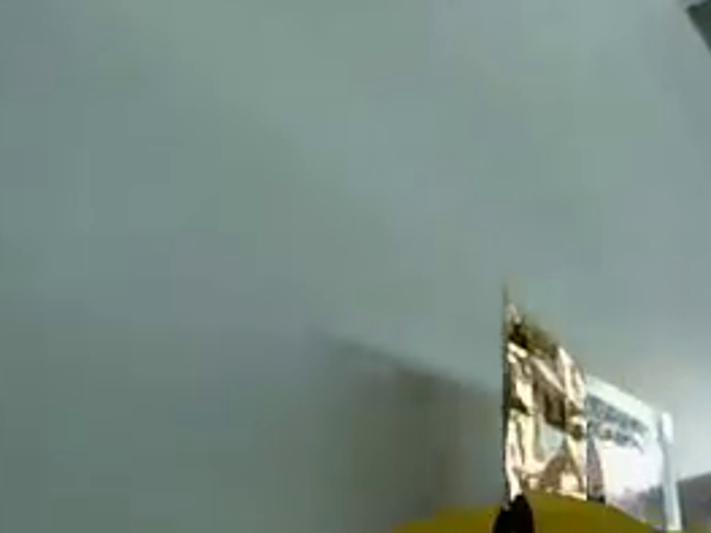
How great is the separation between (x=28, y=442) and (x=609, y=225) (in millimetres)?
295

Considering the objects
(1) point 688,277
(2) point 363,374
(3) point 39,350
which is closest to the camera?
(3) point 39,350

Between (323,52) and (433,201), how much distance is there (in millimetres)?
66

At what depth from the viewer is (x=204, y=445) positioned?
123 millimetres

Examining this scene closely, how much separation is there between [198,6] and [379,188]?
84 mm

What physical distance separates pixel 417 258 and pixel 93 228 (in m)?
0.105

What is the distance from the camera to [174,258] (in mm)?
134

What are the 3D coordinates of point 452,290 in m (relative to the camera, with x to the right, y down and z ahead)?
(0.033, 0.008, 0.194)

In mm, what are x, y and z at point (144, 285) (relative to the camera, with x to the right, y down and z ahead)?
(-49, 5, 127)

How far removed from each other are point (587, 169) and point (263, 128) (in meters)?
0.212

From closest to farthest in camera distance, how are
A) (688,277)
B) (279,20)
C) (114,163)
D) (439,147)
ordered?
(114,163) < (279,20) < (439,147) < (688,277)

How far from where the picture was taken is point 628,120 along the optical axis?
0.391m

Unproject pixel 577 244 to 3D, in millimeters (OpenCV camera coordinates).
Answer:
(107, -10, 264)

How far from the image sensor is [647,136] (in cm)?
41.0

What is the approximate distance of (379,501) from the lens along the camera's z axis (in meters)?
0.146

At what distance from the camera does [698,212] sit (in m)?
0.448

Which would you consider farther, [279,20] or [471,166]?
[471,166]

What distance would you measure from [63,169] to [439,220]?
128 millimetres

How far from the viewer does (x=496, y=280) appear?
0.212m

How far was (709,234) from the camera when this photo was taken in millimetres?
449

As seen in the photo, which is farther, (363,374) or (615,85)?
(615,85)

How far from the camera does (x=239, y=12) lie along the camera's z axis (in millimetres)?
170
